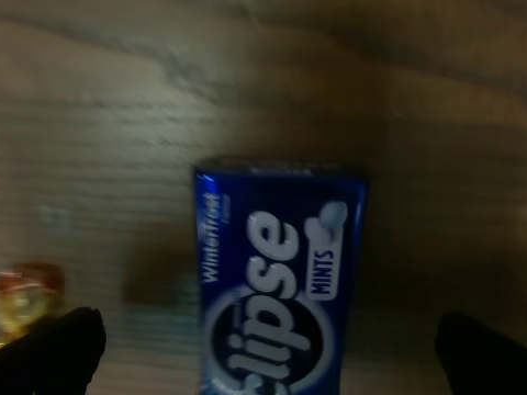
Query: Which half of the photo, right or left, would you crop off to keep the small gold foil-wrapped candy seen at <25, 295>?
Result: Right
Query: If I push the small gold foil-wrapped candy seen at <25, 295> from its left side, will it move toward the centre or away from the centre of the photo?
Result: Toward the centre
